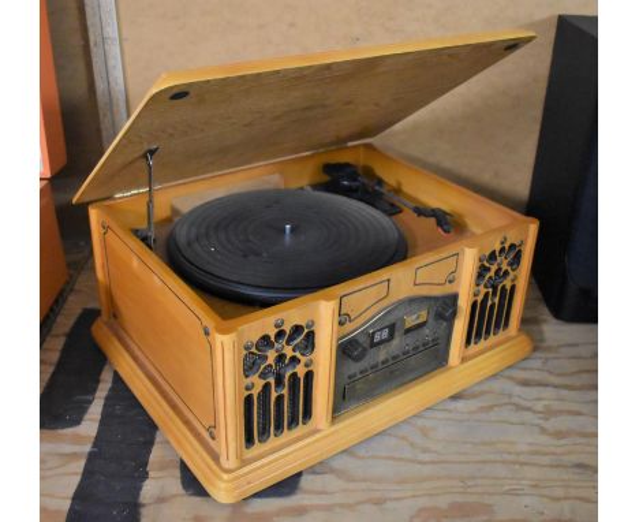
Measured from the camera, the wooden base moulding at 306,446 is 4.0 feet away.
The estimated depth of the black turntable platter at 280,243 from the camera is 4.3 feet.
The camera depth at the black loudspeaker at 568,175 is 4.9 feet.
By real-world size, the winner out of the black turntable platter at 280,243 and the black loudspeaker at 568,175 is the black loudspeaker.
The real-world width of the turntable at 301,257 is close to 1.6 feet.
